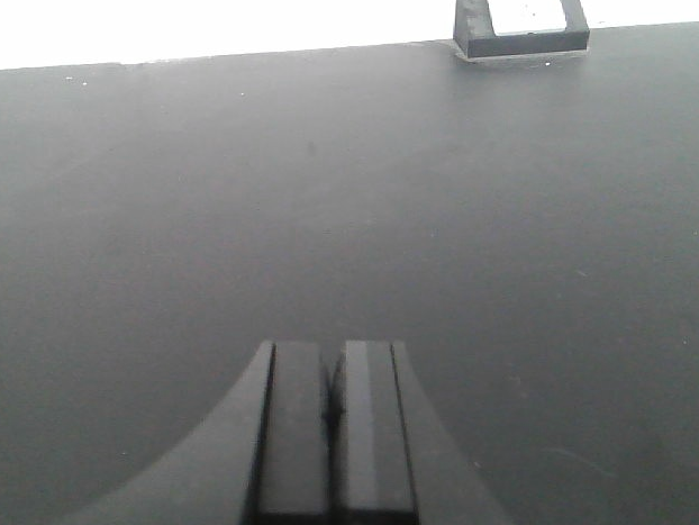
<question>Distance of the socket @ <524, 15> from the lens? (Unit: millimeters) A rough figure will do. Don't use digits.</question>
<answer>seven hundred fifteen millimetres</answer>
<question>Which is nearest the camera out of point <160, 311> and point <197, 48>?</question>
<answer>point <160, 311></answer>
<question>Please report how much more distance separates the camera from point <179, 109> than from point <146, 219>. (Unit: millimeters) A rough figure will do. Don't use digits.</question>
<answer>one hundred eighty-three millimetres</answer>
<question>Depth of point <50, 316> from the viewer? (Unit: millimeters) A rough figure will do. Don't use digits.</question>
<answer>three hundred forty-seven millimetres</answer>
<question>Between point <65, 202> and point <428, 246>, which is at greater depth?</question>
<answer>point <65, 202></answer>
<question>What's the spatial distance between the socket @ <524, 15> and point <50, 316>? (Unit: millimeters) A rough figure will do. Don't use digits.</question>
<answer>six hundred fifty-seven millimetres</answer>
